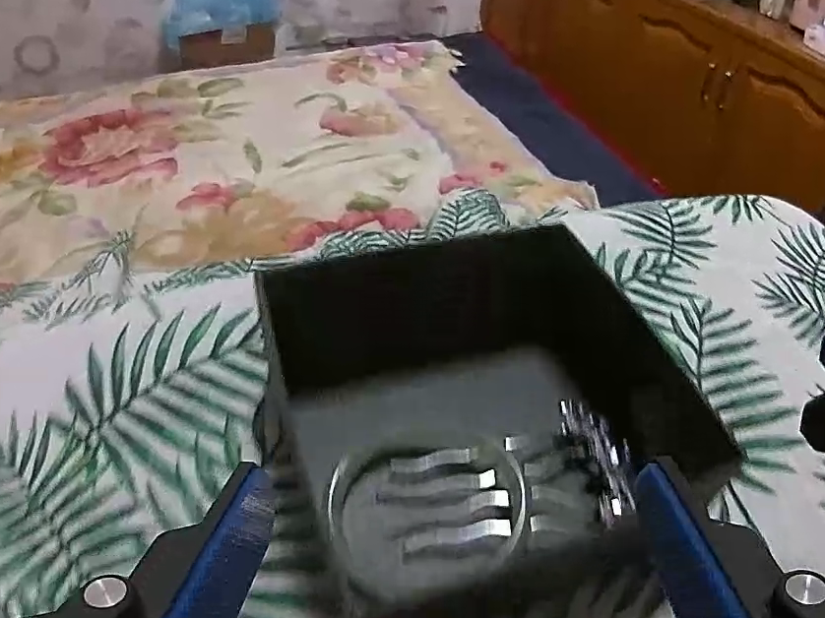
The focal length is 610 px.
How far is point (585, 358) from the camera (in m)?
0.246
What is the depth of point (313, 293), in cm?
21.6
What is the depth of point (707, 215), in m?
0.377
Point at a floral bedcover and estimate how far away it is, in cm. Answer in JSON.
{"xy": [1, 466], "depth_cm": 18.8}
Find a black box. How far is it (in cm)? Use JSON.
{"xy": [466, 338], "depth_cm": 26.2}
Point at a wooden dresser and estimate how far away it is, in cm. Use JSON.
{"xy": [706, 93], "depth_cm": 136.4}
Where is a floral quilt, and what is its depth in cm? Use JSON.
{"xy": [252, 159], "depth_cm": 92.6}
